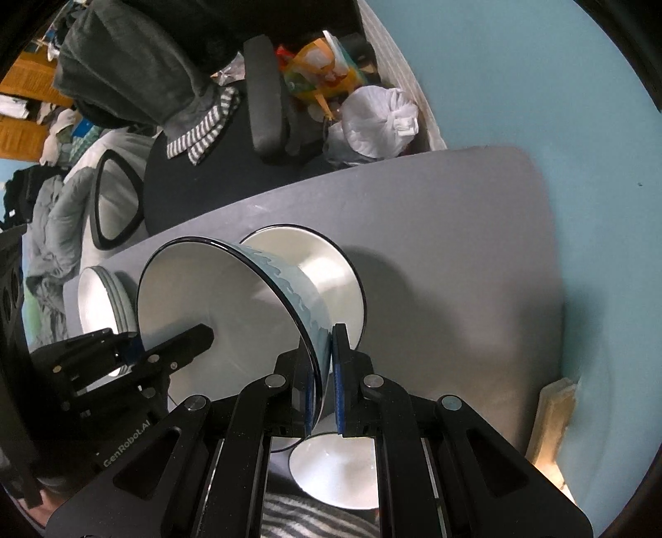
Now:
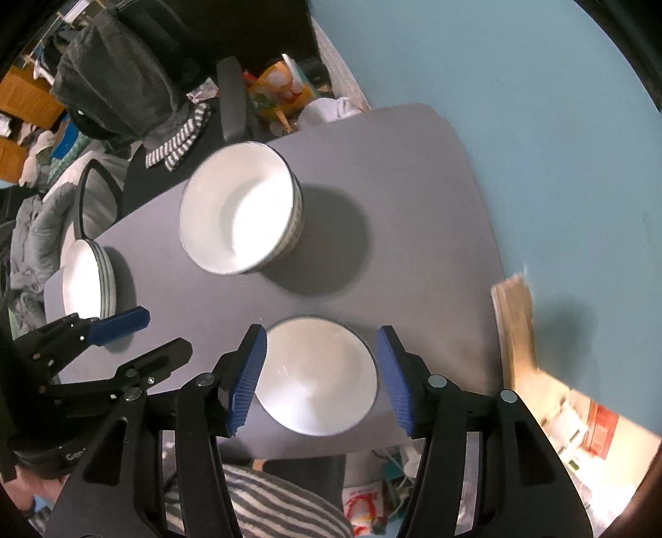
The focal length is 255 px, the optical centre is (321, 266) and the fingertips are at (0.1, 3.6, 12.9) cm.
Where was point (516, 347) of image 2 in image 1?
[545, 445]
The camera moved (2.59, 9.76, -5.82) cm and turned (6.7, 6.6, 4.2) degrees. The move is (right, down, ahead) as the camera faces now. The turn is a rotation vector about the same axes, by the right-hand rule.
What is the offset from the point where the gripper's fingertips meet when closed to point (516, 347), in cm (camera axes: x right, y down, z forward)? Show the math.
Same point in image 1: (545, 445)
Lens distortion: too large to triangulate
Estimated depth ≈ 18.8 cm
Right of the camera ≈ 19.3 cm
Down from the camera ≈ 7.9 cm
From the fingertips = (right, down, depth) - fingertips = (19.3, 7.9, 18.8) - (0.1, 3.6, 12.9) = (19.2, 4.3, 5.9) cm
Is that point where the fingertips would close? no
